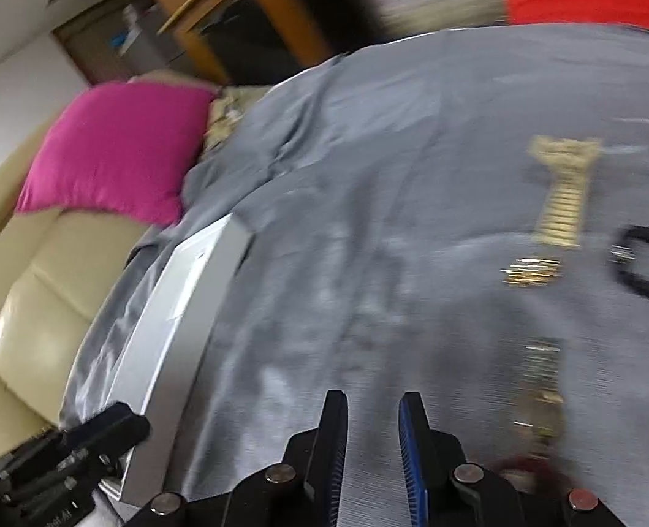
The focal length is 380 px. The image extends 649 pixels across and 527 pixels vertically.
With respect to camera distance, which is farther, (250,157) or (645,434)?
(250,157)

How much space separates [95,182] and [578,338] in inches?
28.67

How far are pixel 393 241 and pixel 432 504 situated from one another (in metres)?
0.28

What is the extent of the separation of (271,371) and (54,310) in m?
0.56

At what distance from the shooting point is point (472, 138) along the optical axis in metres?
0.39

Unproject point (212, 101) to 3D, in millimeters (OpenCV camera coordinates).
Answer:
(-264, -375, 787)

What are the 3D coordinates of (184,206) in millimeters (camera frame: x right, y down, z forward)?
(-257, -108, 655)

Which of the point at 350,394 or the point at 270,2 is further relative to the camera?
the point at 270,2

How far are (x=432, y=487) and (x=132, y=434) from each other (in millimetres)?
193

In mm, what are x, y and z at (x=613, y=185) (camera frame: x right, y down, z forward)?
(225, -69, 230)

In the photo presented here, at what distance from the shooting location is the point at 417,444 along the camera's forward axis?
3.43 inches

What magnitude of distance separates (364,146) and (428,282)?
30.6 cm

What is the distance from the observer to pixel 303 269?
362 mm

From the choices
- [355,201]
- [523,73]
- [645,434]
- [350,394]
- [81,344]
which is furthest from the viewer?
[81,344]

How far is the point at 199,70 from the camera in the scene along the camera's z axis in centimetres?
104.0

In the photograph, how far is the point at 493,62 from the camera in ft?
1.55

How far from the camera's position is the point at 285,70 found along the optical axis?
0.96 meters

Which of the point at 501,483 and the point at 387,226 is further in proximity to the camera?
the point at 387,226

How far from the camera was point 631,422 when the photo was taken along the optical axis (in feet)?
0.42

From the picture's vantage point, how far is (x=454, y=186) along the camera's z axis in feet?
1.13

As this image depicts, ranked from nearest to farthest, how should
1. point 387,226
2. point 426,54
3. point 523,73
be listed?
1. point 387,226
2. point 523,73
3. point 426,54

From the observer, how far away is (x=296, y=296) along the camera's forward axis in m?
0.34

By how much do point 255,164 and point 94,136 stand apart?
1.122 feet
